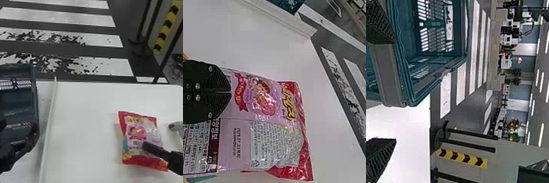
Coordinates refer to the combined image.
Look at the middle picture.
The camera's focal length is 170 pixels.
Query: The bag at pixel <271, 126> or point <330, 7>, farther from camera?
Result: point <330, 7>
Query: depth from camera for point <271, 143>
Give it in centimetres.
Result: roughly 21.5 cm
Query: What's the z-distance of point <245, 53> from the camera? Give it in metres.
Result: roughly 0.380 m
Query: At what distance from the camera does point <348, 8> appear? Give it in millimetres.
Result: roughly 6703 mm
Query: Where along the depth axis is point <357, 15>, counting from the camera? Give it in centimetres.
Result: roughly 709.2 cm
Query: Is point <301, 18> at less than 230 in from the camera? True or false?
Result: true
